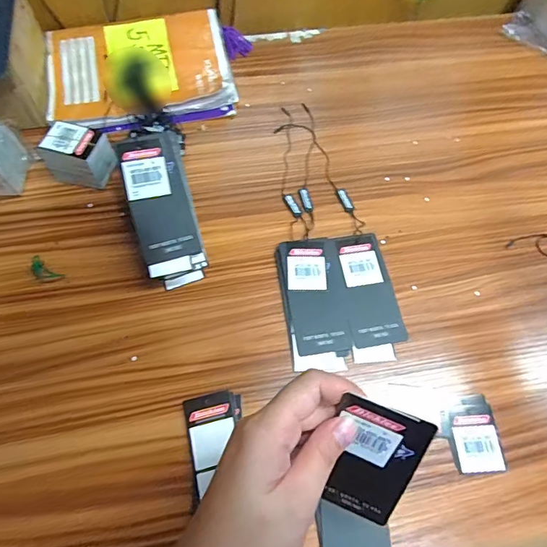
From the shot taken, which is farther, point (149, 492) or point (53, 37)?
point (53, 37)

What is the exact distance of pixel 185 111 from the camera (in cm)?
47.3

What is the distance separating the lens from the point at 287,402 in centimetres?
22.2

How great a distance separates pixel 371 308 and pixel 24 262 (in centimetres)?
32.8

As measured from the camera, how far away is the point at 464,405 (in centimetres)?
36.8

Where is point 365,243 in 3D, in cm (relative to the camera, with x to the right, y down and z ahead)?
(9.0, -3.0, 41.9)

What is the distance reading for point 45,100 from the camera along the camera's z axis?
46.6 centimetres

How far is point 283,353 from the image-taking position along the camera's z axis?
38.1cm

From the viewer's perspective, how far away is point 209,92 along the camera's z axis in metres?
0.47

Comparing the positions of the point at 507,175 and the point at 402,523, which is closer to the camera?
the point at 402,523

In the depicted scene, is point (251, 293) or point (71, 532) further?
point (251, 293)

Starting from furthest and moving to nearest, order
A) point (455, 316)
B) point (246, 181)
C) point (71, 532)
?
point (246, 181), point (455, 316), point (71, 532)

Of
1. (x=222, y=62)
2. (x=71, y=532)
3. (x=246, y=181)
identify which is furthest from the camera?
(x=222, y=62)

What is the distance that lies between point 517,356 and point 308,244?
0.21 meters

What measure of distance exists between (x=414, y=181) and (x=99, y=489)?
40.3 centimetres

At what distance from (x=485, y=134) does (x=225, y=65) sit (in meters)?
0.31

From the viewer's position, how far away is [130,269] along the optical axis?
0.41 m

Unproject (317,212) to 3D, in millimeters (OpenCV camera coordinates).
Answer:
(45, -62, 437)

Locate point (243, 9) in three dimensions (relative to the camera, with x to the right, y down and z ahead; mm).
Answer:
(-38, -330, 518)

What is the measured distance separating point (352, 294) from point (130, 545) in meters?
0.26

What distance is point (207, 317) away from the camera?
39.7 cm

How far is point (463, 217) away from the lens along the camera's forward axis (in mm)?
436

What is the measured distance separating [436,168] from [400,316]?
7.07 inches
